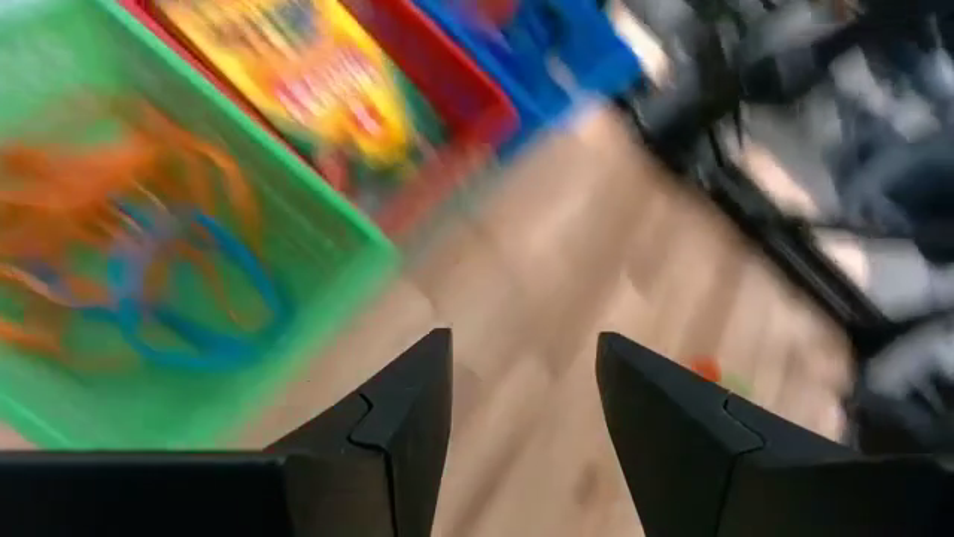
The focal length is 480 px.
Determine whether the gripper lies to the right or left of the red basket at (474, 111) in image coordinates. right
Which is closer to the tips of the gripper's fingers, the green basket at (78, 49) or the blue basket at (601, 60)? green basket
